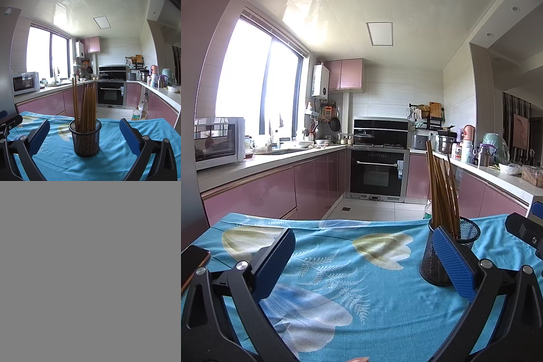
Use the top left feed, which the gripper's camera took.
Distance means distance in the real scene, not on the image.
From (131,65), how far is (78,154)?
280.3 cm

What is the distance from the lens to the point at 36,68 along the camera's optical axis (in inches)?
56.28

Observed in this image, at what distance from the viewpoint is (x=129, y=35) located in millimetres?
2166

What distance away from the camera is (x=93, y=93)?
0.273 metres

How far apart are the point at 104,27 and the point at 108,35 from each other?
562 millimetres

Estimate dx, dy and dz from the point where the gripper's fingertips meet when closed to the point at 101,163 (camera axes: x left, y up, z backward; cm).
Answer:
(-4.4, -15.0, -4.4)

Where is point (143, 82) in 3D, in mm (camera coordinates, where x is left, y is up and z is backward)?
(-1143, 186, -1579)

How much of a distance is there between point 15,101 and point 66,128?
63.6 centimetres

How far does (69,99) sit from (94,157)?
4.090ft

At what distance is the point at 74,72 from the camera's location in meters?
2.480

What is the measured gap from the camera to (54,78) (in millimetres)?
1687

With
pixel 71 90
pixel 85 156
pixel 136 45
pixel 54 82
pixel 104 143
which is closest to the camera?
pixel 85 156

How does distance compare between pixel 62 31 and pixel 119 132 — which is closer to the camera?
pixel 119 132

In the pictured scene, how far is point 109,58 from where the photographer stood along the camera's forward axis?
2722 millimetres

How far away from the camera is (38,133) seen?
71mm

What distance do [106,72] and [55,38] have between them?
1857 mm

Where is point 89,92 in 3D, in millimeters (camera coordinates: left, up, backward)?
(4, -7, -277)

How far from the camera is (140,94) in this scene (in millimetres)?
1830

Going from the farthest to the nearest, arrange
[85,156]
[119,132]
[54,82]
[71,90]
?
[54,82]
[71,90]
[119,132]
[85,156]

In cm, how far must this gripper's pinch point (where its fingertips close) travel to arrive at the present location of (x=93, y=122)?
12.4

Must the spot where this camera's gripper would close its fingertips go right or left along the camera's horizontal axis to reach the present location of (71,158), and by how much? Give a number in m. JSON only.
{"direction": "left", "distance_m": 0.042}

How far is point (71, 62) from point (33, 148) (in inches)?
102.58

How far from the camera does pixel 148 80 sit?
1.548 metres

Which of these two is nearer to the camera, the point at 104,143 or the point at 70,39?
the point at 104,143

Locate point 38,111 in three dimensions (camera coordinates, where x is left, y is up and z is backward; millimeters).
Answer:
(581, -229, -810)

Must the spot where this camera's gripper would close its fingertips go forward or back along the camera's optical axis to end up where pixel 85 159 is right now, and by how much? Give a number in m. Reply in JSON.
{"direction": "forward", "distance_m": 0.059}
